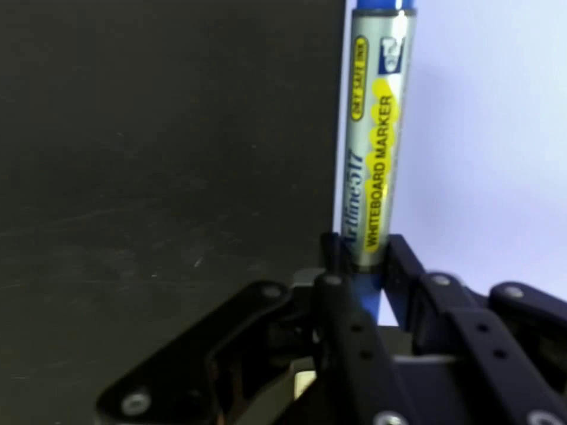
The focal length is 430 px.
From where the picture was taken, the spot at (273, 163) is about 8.6 in away.
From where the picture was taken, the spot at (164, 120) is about 8.2 in away.
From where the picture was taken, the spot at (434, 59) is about 7.4 in away.
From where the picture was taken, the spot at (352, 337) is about 3.7 in away.
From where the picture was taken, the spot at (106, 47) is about 7.5 in away.
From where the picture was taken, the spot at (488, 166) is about 8.3 in away.
